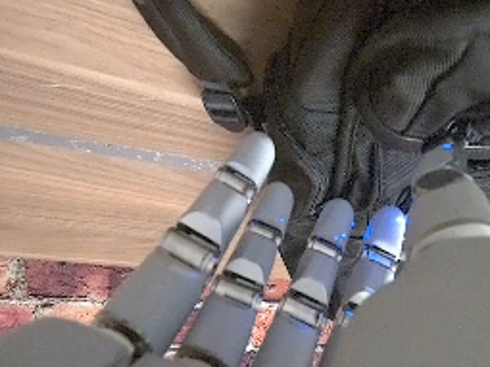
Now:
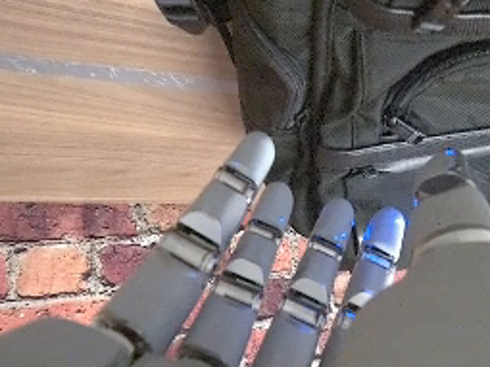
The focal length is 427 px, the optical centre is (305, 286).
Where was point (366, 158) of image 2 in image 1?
hidden
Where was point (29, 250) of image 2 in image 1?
[55, 306]
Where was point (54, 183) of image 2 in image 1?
[88, 246]
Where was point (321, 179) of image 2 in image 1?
hidden
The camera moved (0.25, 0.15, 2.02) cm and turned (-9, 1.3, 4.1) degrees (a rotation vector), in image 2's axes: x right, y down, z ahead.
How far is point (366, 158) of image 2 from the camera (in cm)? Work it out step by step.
Match in image 1: hidden, so can't triangulate
Depth by eye: about 30.5 cm
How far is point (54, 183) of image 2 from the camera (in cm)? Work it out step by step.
Match in image 1: (88, 246)
Lens distortion: small, but non-square pixels can throw off triangulation
Depth by eye: about 52.9 cm
